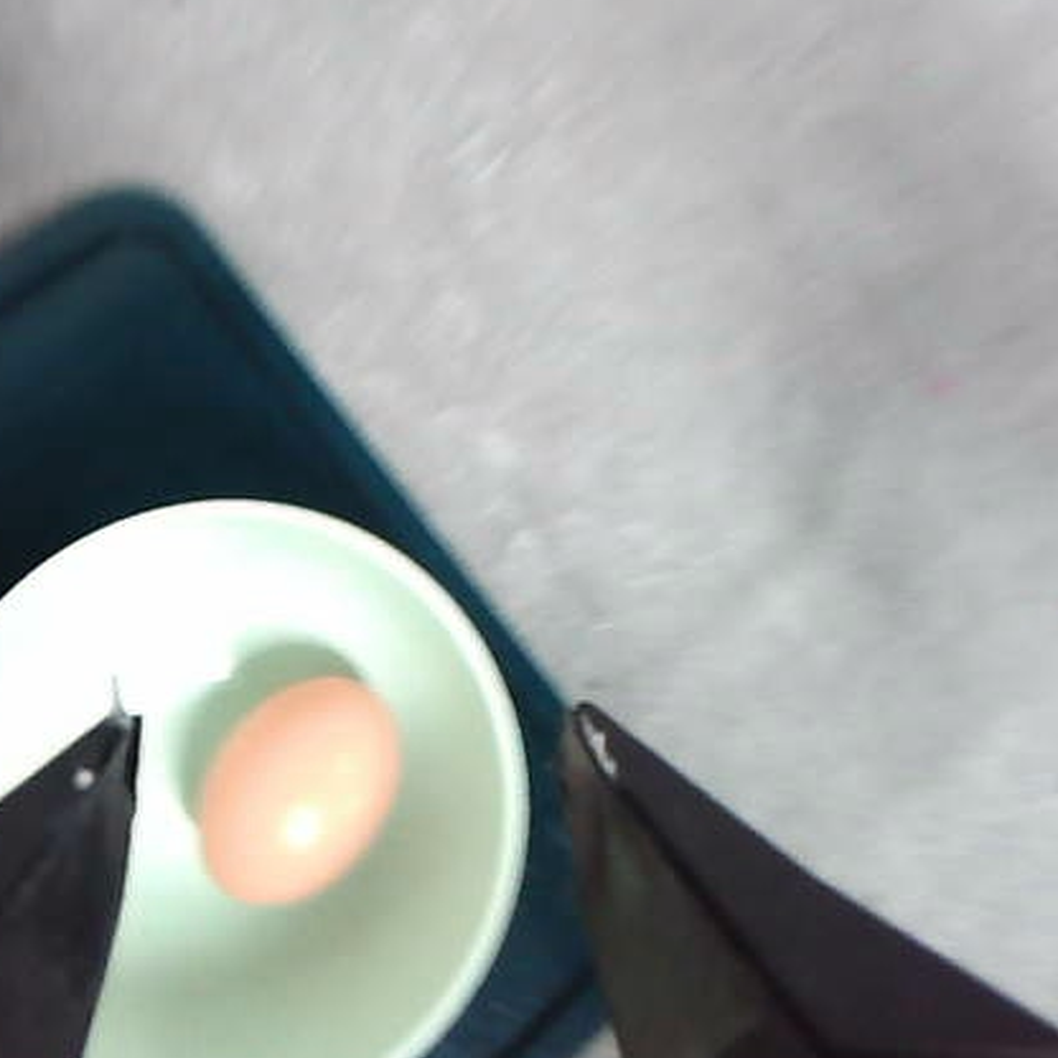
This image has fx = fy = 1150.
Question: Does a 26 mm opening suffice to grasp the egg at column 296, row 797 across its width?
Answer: nope

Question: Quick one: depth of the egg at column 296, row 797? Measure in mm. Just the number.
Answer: 304

